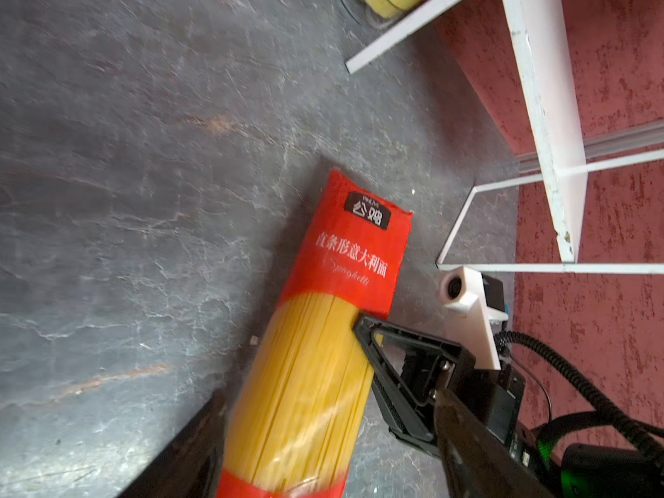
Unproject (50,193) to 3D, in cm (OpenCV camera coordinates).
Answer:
(-15.5, -2.9, 15.4)

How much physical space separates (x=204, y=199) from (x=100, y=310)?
91mm

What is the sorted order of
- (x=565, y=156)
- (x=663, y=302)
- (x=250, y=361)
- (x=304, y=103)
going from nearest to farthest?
(x=250, y=361), (x=304, y=103), (x=565, y=156), (x=663, y=302)

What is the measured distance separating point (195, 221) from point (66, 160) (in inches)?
2.93

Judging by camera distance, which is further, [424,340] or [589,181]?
[589,181]

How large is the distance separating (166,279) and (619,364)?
79.8 centimetres

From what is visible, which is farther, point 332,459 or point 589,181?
point 589,181

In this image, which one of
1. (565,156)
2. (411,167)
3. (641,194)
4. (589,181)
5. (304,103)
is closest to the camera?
(304,103)

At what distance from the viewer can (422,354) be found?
21.7cm

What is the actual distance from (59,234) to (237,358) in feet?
0.440

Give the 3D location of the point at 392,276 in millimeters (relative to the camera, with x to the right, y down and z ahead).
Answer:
(49, 21, 228)

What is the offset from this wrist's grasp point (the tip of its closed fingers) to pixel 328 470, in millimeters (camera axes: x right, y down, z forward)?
(-1, 74, 74)

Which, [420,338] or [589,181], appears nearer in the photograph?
[420,338]

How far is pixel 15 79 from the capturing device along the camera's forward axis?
147mm

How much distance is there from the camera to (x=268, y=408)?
0.171m

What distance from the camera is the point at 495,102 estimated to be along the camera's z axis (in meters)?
0.616

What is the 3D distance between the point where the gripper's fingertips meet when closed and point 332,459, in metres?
0.104

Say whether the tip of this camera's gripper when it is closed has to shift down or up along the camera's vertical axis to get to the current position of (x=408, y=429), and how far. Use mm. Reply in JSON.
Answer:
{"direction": "down", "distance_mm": 63}

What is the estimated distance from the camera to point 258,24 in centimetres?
24.4

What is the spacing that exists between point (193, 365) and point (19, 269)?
107mm

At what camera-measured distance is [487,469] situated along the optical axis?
65 millimetres

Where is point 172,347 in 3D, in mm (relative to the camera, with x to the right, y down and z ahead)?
(-108, 63, 190)

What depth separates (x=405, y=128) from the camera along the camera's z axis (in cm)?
38.9

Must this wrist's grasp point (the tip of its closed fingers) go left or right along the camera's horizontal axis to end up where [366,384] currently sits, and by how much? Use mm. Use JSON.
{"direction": "right", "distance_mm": 25}

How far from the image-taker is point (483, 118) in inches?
23.10

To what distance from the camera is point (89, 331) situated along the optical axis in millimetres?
163

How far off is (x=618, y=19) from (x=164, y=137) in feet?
2.152
